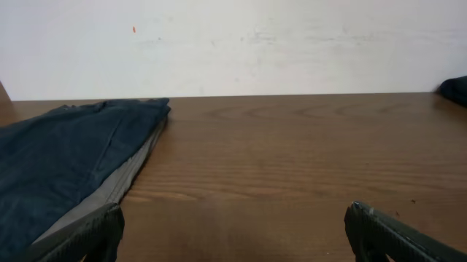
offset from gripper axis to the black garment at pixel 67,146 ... 24.1 cm to the left / 9.6 cm down
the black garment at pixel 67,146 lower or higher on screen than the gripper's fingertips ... higher
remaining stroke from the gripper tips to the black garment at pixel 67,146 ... 22.3 cm
